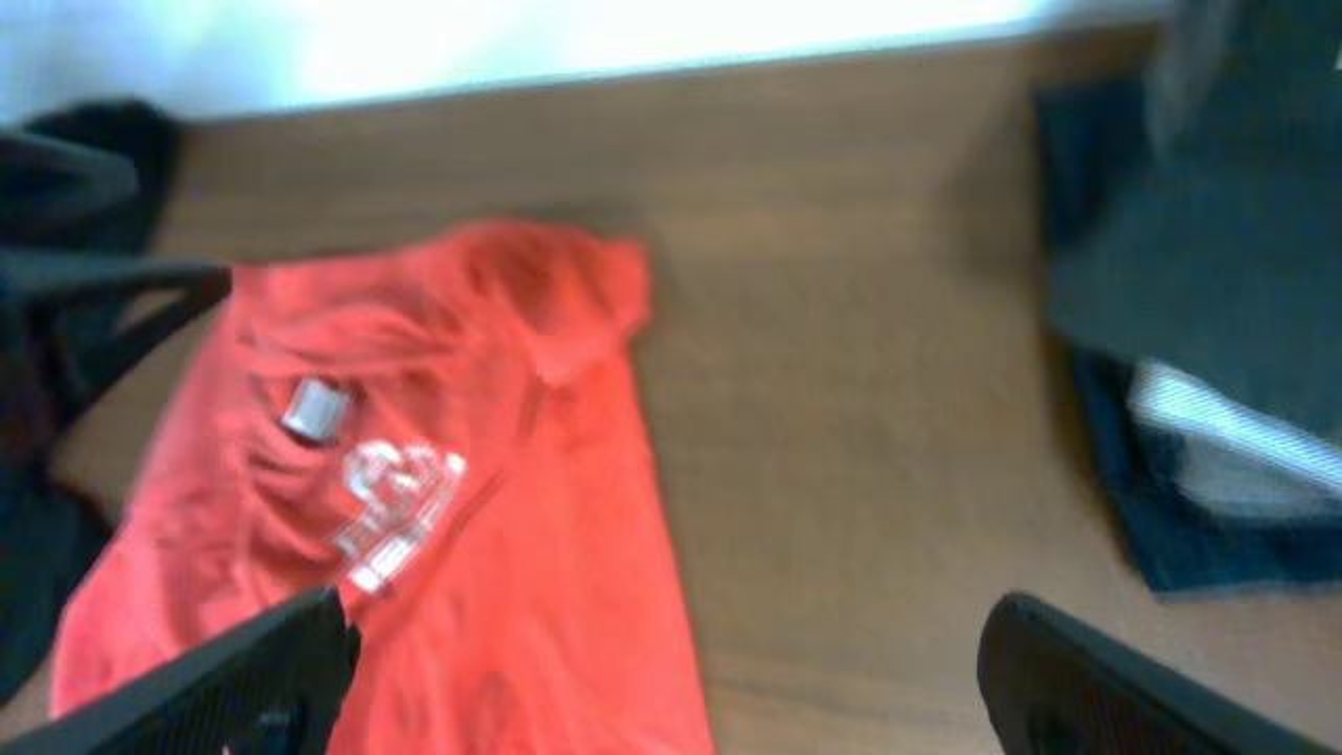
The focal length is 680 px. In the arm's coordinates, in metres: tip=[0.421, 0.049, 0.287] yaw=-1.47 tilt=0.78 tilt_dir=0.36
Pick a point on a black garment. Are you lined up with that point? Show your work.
Black garment: pixel (1200, 552)
Going straight down, the gripper lands at: (803, 605)
Offset right in the picture ≈ 0.177 m
Offset up in the picture ≈ 0.023 m
Picture right, in the arm's axes = (cos(yaw), sin(yaw)) = (cos(-1.47), sin(-1.47)) = (0.101, -0.995)
Picture up, in the arm's axes = (-sin(yaw), cos(yaw)) = (0.995, 0.101)
Move = offset right × picture right + offset up × picture up = 0.177 × (0.101, -0.995) + 0.023 × (0.995, 0.101) = (0.041, -0.174) m
Target = tip + move = (0.421, 0.049) + (0.041, -0.174) = (0.462, -0.125) m
Distance to move = √(0.041² + (-0.174)²) = 0.179 m
Lined up (within 0.02 m)? 0.179 ≥ 0.02, so no
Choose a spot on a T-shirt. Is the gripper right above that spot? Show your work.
T-shirt: pixel (403, 458)
Going straight down, the gripper lands at: (803, 605)
Offset right in the picture ≈ -0.251 m
Offset up in the picture ≈ 0.090 m
Picture right, in the arm's axes = (cos(yaw), sin(yaw)) = (cos(-1.47), sin(-1.47)) = (0.101, -0.995)
Picture up, in the arm's axes = (-sin(yaw), cos(yaw)) = (0.995, 0.101)
Move = offset right × picture right + offset up × picture up = -0.251 × (0.101, -0.995) + 0.090 × (0.995, 0.101) = (0.064, 0.259) m
Target = tip + move = (0.421, 0.049) + (0.064, 0.259) = (0.485, 0.308) m
Distance to move = √(0.064² + 0.259²) = 0.267 m
Lined up (within 0.02 m)? 0.267 ≥ 0.02, so no
